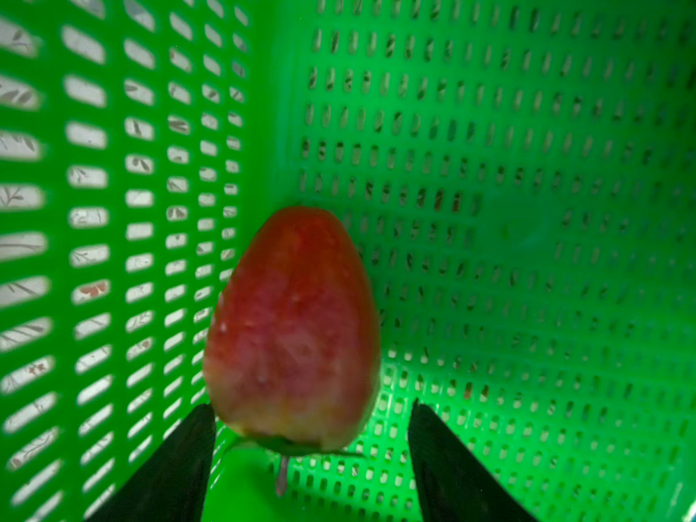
| sideways offset of the strawberry at pixel (294, 326) from fingertips | 0.5 centimetres to the left. |
| the strawberry at pixel (294, 326) vertical displacement from TCP boresight, wrist camera | 2.8 centimetres up. |
| depth at the strawberry at pixel (294, 326) | 9.1 centimetres. |
